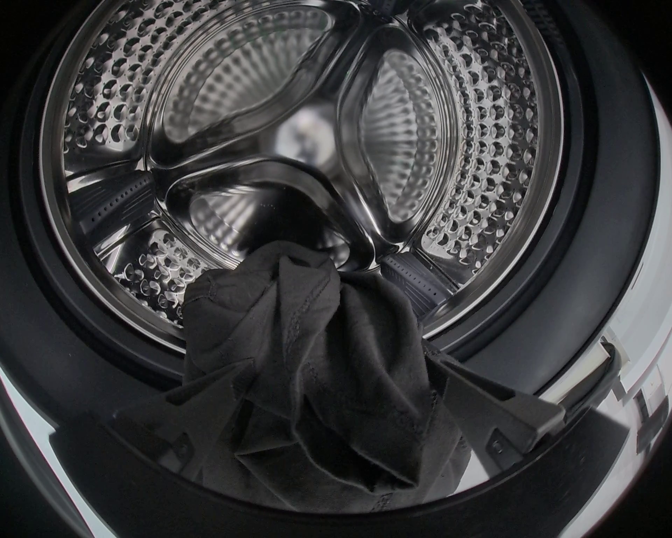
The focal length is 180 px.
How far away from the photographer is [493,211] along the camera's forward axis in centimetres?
20.1

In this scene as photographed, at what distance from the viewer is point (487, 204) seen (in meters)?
0.210

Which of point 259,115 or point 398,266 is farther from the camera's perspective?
point 398,266

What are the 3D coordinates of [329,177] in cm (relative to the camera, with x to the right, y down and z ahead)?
(-0.8, -12.9, 24.1)

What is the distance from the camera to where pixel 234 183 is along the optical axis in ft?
0.758

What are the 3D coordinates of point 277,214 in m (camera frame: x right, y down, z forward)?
(-0.096, -0.089, 0.285)

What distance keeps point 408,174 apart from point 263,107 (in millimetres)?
249

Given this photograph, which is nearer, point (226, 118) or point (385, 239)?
point (226, 118)

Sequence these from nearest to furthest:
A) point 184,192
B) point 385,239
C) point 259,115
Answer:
point 259,115 < point 184,192 < point 385,239

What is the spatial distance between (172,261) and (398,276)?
0.336 meters

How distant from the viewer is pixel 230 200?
25.7 centimetres

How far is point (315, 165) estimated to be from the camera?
225 mm

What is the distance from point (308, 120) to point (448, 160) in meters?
0.251

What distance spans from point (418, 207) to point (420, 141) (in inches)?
4.77

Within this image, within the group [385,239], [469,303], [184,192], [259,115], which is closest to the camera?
[469,303]

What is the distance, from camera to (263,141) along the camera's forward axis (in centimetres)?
19.0

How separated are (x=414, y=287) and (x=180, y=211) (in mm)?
382

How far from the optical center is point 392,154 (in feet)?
0.838

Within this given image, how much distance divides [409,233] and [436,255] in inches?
2.81

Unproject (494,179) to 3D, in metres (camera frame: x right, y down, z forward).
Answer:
(0.229, -0.128, 0.192)

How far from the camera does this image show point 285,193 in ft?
0.838

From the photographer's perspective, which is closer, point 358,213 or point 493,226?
point 493,226

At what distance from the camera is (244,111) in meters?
0.173
